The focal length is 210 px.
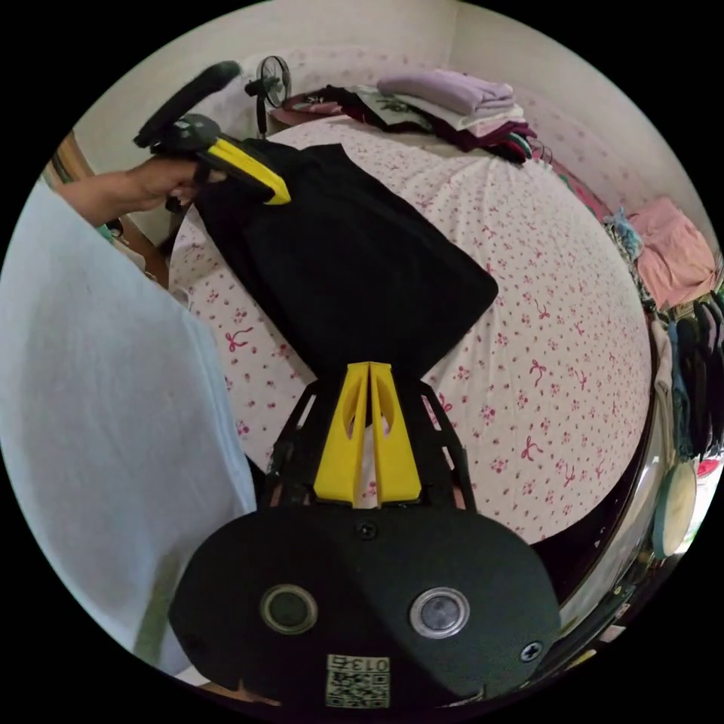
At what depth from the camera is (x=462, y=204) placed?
10.58 inches

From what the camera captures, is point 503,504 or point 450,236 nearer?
point 503,504

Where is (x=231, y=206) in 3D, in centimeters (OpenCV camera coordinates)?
(-19.9, -24.3, 22.7)

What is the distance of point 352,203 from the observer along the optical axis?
223 mm

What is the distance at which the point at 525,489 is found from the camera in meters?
0.165

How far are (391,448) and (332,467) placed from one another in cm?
2.2

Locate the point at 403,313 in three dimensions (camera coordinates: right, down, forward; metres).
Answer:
(0.037, -0.050, 0.191)

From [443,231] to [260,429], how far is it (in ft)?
1.065

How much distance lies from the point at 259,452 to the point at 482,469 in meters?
0.211

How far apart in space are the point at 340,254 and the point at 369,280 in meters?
0.045

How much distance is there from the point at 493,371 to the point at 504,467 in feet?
0.324

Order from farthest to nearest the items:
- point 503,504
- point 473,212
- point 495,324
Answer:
point 473,212 > point 495,324 > point 503,504

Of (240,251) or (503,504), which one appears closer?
(503,504)

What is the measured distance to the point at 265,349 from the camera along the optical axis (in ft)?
0.649

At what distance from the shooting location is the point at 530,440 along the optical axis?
0.586 feet

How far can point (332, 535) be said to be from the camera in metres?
0.043

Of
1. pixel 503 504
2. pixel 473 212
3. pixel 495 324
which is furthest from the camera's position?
pixel 473 212

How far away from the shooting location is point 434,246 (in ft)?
0.683

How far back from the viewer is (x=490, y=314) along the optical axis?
0.696 feet

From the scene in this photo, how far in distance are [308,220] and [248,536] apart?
0.929 ft

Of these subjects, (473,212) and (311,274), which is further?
(473,212)

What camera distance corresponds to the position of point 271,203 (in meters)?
0.225

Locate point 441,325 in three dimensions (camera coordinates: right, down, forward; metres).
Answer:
(0.074, -0.040, 0.192)
